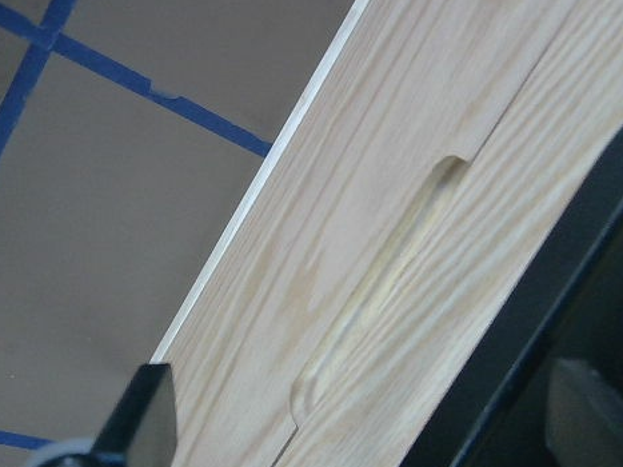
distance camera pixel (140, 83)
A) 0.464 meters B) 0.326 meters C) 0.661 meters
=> B
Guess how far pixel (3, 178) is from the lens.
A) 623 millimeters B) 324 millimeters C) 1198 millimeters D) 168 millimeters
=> B
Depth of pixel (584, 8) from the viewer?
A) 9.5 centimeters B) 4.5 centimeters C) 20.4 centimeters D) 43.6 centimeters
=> C
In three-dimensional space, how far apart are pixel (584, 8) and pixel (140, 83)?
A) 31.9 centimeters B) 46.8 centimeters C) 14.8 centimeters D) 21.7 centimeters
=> D
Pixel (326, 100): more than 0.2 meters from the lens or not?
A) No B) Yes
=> B
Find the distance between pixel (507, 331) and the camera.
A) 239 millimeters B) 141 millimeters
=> B
